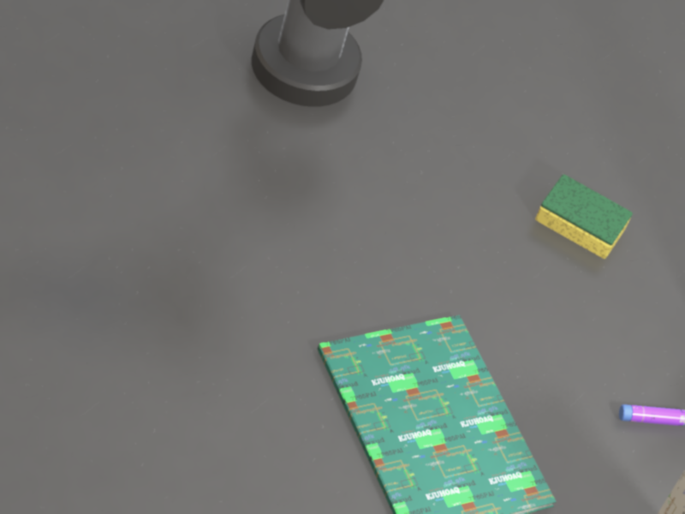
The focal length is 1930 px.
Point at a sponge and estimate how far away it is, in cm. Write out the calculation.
Position in the image: (583, 216)
Endpoints: (547, 195), (619, 236)
Span in the image = sqrt((619 - 547)^2 + (236 - 195)^2) = 83 px
Physical span ≈ 9.3 cm
Distance from the camera = focal length * physical span / span in the image = 1930 * 9.3 / 83 = 216.3 cm
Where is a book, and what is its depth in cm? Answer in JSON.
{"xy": [434, 421], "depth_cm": 197.5}
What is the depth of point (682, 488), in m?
1.819
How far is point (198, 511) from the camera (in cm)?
186.1
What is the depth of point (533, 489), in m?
1.947
